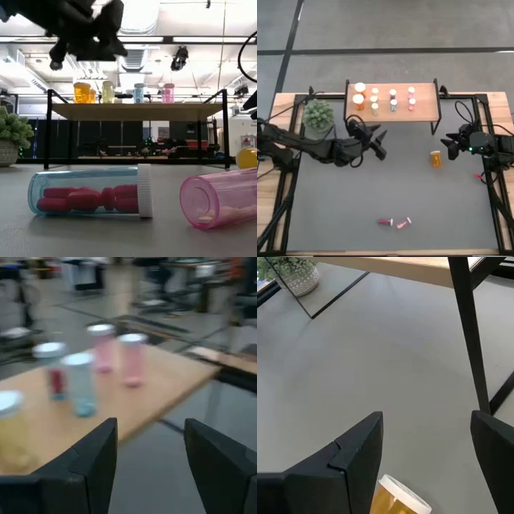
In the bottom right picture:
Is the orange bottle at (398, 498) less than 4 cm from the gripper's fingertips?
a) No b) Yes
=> a)
